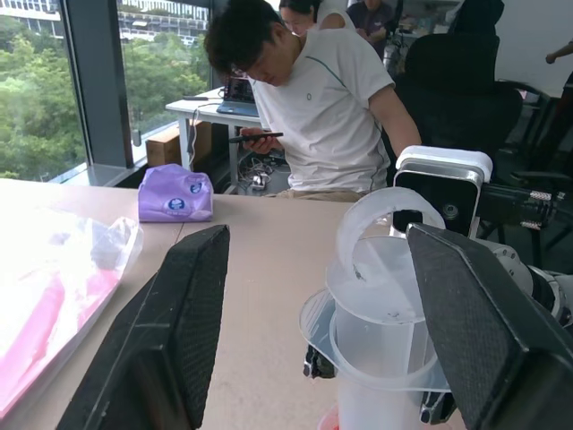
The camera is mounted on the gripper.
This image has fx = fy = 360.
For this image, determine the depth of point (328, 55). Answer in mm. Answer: 920
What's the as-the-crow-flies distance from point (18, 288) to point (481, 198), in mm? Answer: 480
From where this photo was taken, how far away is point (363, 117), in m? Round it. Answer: 0.98
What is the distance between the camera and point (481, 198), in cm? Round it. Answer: 18
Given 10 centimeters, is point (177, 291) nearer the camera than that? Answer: yes
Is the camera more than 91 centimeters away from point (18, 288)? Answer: no
